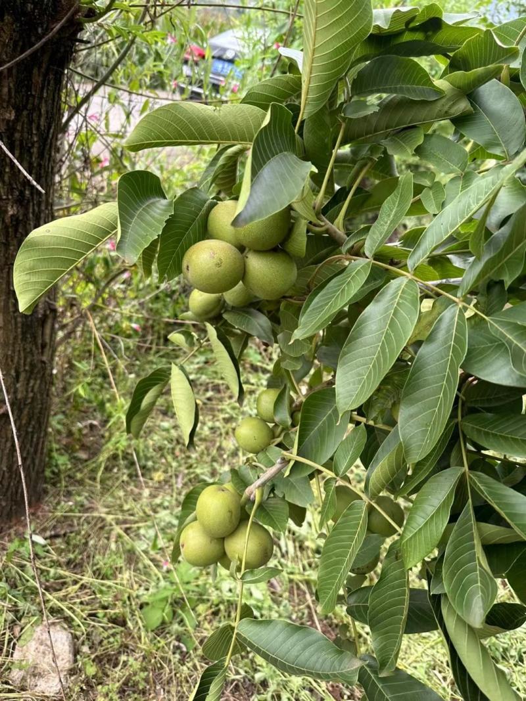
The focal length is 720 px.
From this photo, how wide is the thin twig @ (264, 479) (cm)? Return JSON.

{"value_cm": 0.8}

Before I pick it up, is the small green fruit @ (212, 265) wider than 11 centimeters? Return JSON.

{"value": false}

In the real world, how long is the leaf stem @ (241, 573) (cm)? Return JSON.

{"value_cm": 15.1}

